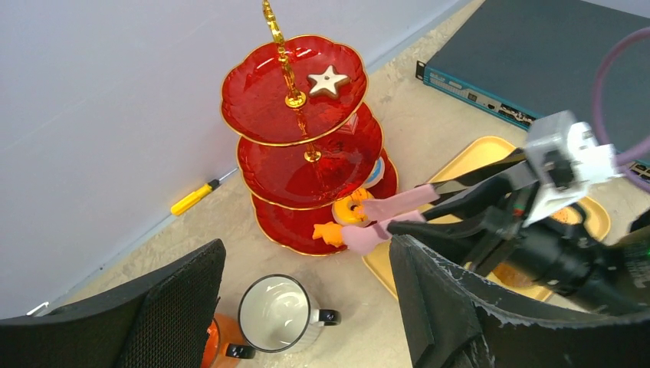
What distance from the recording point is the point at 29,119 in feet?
1.254

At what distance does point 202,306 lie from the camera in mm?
118

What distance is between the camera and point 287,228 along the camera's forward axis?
516 mm

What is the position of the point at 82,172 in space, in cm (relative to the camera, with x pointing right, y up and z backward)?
(-34.9, 2.1, -45.9)

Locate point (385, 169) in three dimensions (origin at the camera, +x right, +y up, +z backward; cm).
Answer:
(9.0, 2.8, -53.1)

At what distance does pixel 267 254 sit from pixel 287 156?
171 mm

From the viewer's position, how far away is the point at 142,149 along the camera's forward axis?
0.494 m

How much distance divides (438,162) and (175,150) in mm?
432

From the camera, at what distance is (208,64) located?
1.561ft

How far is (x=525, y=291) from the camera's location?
0.438 metres

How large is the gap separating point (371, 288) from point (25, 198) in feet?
1.588

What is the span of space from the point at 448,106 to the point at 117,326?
61.6cm

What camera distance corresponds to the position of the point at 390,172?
0.528 metres

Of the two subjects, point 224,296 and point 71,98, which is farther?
point 224,296

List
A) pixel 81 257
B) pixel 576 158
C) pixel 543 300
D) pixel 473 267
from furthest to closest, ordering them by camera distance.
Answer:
pixel 81 257 > pixel 543 300 > pixel 473 267 > pixel 576 158

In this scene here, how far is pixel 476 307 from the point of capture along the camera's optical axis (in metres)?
0.068

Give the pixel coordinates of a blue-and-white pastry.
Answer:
[374, 172]

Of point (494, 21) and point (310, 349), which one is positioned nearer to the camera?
point (310, 349)

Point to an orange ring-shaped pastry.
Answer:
(353, 211)
